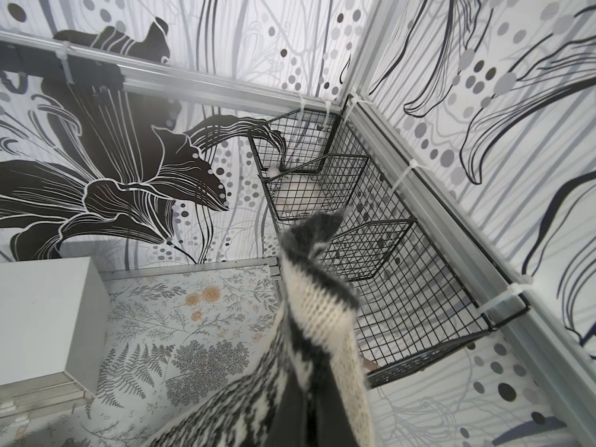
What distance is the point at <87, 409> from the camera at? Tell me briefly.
That's 0.425 m.

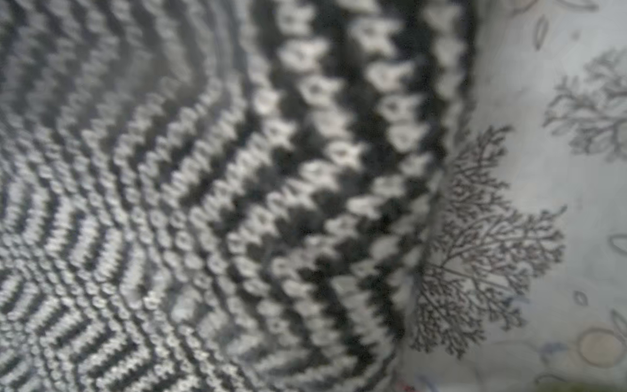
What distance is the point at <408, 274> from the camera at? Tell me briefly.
That's 0.077 m.

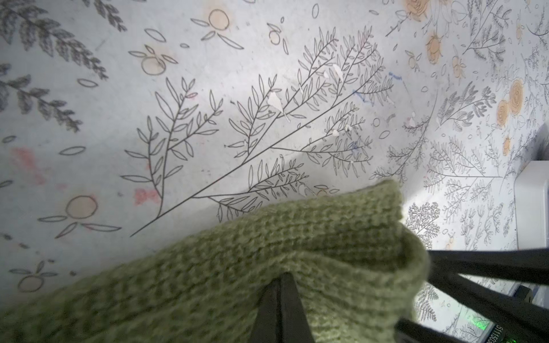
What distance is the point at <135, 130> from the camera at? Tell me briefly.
That's 0.075 m.

